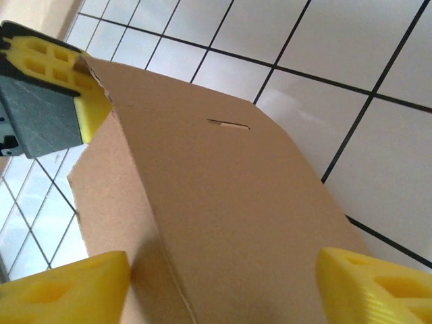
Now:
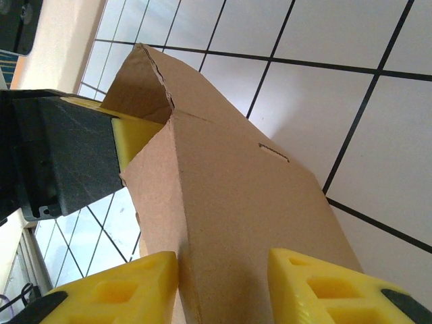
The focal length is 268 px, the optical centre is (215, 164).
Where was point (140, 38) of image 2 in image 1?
[134, 22]
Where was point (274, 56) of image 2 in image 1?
[278, 64]
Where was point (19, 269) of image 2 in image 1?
out of view
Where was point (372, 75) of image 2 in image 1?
[366, 96]
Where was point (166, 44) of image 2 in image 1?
[164, 33]
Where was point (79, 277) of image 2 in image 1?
[42, 262]
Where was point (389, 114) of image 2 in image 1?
[378, 131]
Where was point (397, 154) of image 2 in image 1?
[382, 167]
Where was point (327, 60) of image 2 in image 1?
[328, 76]
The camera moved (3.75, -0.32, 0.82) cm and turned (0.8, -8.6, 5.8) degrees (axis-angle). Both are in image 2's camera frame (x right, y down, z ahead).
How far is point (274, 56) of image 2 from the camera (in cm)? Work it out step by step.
Match in image 1: (278, 64)
Lens distortion: small
Without the rotation = (278, 64) rotated by (-0.8, 8.6, -5.8) degrees = (311, 56)
Shift in x = 311 − 274 = 37 px
Pixels from centre = 311 − 215 = 96 px
Depth = (focal length × move right − pixels from centre × move ahead) / shift = (268 × 3.75 − 96 × 0.82) / 37 = (1005 − 78.72) / 37 = 926.28 / 37 = 25.0 cm
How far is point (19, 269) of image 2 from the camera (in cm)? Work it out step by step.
Match in image 1: out of view, so can't triangulate
Depth by eye ≈ 70.1 cm
